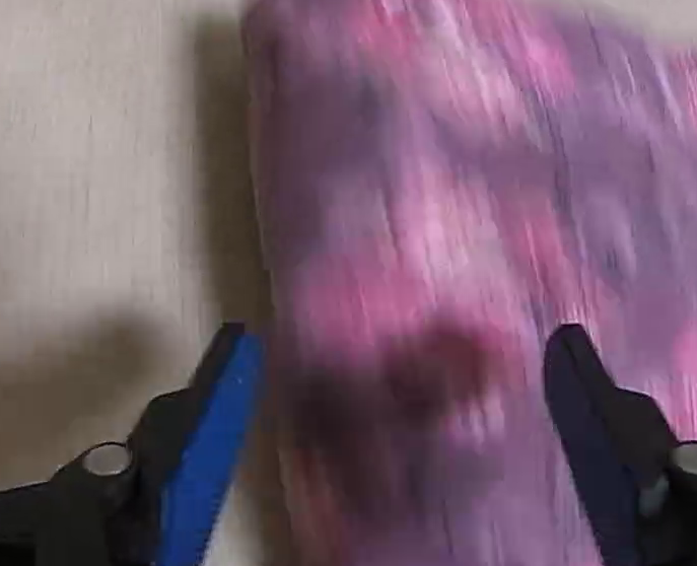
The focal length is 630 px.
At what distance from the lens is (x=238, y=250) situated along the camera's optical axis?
0.173 meters

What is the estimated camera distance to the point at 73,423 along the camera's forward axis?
0.470 ft

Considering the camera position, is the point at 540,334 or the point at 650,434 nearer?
the point at 650,434

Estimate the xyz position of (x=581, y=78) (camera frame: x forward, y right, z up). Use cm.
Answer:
(17.4, 7.1, 6.1)

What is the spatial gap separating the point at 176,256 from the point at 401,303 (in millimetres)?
66

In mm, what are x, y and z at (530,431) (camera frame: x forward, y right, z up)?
(137, 40, -35)

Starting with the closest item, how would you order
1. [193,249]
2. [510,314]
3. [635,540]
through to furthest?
[635,540]
[510,314]
[193,249]

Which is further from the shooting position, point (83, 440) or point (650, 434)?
point (83, 440)

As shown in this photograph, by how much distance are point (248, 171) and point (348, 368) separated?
0.074 metres

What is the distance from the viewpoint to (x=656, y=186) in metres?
0.175

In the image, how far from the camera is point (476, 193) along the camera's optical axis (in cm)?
14.7

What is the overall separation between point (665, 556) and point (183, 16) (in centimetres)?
19.5

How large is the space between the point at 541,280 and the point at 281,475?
0.270ft

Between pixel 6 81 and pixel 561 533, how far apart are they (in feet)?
0.629

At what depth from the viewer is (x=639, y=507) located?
7.3 centimetres

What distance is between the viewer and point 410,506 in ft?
0.424

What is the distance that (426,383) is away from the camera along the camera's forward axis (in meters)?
0.134

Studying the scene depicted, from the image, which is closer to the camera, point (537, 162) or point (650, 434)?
point (650, 434)

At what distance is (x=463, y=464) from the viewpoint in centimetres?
13.1

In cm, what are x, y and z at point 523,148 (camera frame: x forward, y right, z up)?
(15.8, 4.6, 3.5)

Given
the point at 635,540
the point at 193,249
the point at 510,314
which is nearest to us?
the point at 635,540

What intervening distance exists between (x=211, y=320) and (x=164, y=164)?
0.152 ft

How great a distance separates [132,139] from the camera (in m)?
0.170
